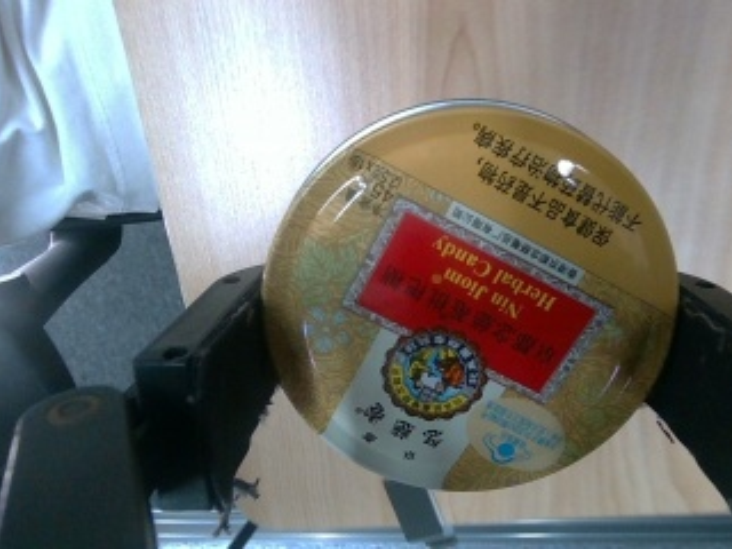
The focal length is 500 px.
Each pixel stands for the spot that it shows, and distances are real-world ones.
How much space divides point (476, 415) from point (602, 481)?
0.220m

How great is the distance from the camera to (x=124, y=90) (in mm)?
247

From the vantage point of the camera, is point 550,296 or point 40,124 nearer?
point 550,296

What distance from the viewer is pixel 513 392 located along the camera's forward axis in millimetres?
81

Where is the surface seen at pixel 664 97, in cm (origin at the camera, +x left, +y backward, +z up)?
(-11.6, -18.2, 6.9)

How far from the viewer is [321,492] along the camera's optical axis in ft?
0.891

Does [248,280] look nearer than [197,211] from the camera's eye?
Yes

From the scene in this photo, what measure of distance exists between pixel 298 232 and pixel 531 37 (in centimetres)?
14.8

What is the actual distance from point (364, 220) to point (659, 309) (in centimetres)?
5.0

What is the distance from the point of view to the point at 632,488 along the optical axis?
25.5 cm

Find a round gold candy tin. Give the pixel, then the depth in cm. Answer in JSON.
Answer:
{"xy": [472, 300], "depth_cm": 7.8}

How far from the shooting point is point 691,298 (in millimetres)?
79

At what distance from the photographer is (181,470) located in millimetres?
71

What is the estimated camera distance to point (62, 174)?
275 millimetres

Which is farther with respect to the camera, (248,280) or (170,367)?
(248,280)

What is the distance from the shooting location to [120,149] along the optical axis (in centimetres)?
27.0

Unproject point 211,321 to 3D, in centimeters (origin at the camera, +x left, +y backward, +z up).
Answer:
(2.3, -7.7, -0.7)
